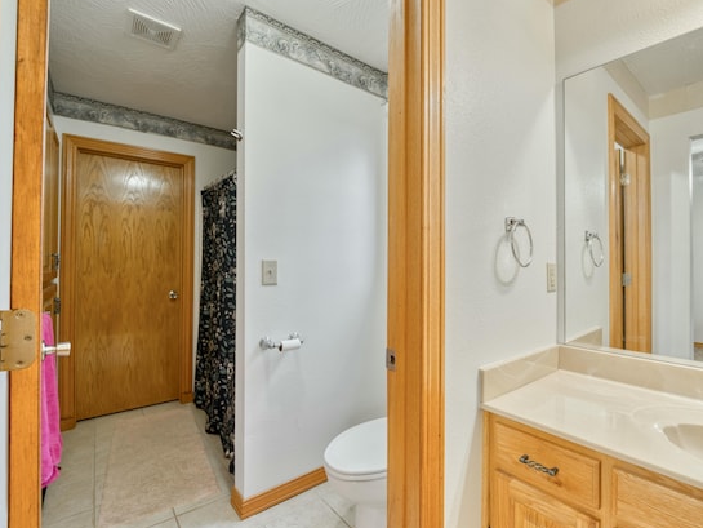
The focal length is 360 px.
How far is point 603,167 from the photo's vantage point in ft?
4.53

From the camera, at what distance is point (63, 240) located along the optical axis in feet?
8.58

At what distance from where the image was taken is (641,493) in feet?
2.57

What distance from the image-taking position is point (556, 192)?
1391 mm

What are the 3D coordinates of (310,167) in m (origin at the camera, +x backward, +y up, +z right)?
(-1.93, 0.52, -0.22)

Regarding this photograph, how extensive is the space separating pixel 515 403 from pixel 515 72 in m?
1.08

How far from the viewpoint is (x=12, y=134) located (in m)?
0.54

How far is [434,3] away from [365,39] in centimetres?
120

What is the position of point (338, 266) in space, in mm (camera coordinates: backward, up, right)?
(-2077, -15, -73)

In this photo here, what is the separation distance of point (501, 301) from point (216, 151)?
2.95 m

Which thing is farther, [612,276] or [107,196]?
[107,196]

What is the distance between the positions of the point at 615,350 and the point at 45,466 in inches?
80.9

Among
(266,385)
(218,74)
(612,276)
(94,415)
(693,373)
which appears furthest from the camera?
(94,415)

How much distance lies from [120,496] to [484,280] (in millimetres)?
2131

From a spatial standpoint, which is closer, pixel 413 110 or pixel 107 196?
pixel 413 110

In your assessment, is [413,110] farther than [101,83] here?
No

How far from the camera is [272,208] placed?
1796 mm

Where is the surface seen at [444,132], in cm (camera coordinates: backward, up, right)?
(-95, 35, 25)

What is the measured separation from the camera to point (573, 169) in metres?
1.39

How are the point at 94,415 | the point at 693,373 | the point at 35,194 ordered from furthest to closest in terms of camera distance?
the point at 94,415 → the point at 693,373 → the point at 35,194

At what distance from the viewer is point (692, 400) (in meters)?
1.06

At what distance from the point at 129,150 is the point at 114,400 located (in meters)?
1.98

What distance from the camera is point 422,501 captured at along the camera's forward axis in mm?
895
